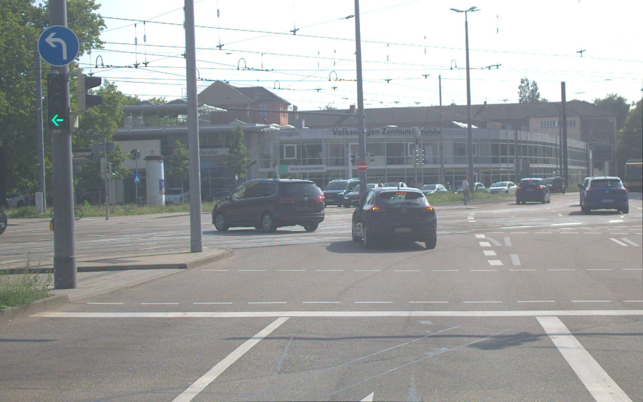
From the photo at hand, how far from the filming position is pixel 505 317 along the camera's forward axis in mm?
13387

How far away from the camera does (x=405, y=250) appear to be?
86.7 ft

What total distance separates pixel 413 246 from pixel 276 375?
1834 cm

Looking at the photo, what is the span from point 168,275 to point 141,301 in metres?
4.00

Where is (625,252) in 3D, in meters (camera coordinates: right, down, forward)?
(6.83, 1.23, 25.59)

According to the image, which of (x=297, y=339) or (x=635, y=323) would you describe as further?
(x=635, y=323)

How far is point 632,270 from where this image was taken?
20693 mm

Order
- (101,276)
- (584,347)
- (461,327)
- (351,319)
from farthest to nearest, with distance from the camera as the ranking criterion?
(101,276), (351,319), (461,327), (584,347)

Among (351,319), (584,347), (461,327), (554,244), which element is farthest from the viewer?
(554,244)

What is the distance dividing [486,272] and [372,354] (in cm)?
1040

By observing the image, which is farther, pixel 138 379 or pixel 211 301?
pixel 211 301

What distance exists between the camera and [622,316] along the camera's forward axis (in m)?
13.4

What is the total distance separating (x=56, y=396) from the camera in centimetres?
816

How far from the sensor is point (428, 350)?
10608 mm

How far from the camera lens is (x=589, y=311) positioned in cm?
1378

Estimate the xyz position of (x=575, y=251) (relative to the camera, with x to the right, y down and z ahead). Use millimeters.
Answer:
(5715, 1219, 25638)

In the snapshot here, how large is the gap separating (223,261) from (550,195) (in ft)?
161

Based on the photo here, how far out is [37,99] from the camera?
77423 millimetres

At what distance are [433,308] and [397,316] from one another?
3.16 feet

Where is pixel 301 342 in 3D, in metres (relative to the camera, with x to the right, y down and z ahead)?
(-0.18, 1.40, 11.10)

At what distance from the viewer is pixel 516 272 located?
20.3 metres

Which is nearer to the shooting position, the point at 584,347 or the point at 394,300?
the point at 584,347

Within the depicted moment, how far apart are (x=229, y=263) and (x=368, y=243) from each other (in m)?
7.44
